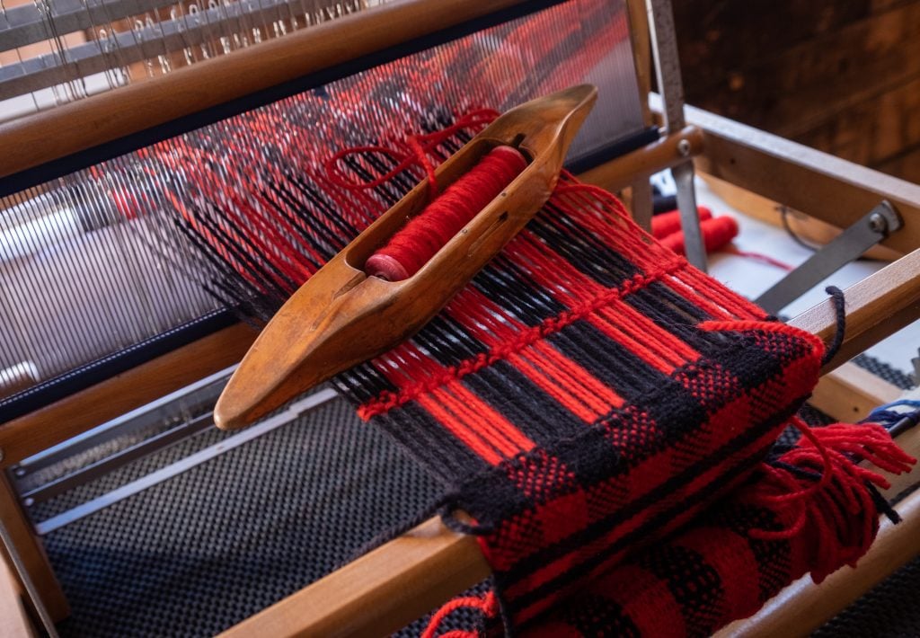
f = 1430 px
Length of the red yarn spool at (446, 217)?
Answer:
Approximately 110 mm.
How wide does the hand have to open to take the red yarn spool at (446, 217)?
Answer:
Approximately 22 mm.
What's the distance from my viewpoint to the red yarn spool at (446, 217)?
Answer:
Approximately 814 mm.
